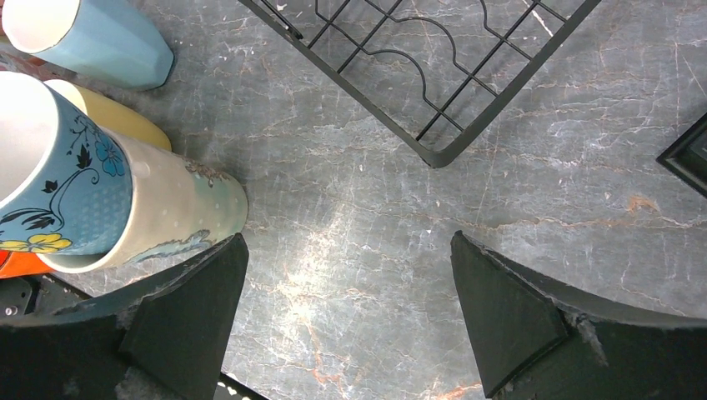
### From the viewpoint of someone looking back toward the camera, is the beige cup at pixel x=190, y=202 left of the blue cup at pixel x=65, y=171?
yes

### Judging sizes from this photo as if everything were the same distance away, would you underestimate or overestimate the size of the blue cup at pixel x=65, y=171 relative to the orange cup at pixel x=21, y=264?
overestimate

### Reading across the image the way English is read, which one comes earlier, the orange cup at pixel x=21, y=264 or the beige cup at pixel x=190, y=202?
the orange cup

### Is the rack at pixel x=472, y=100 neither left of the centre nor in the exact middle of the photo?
yes

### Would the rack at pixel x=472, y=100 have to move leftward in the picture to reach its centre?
yes

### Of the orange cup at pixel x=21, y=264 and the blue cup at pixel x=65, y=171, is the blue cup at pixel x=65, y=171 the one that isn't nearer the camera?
no

